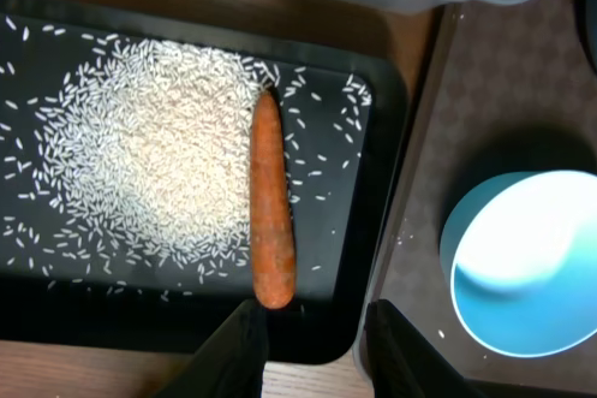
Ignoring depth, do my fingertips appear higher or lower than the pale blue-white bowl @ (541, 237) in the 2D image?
lower
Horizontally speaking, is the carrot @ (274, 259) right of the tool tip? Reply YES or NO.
NO
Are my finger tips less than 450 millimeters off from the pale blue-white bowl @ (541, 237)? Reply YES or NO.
YES
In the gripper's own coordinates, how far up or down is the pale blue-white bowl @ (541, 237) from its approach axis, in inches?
3.2 down
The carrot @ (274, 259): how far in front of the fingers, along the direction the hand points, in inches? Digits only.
4.7
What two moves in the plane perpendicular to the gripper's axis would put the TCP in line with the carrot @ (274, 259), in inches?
0.9 left, then 2.8 down
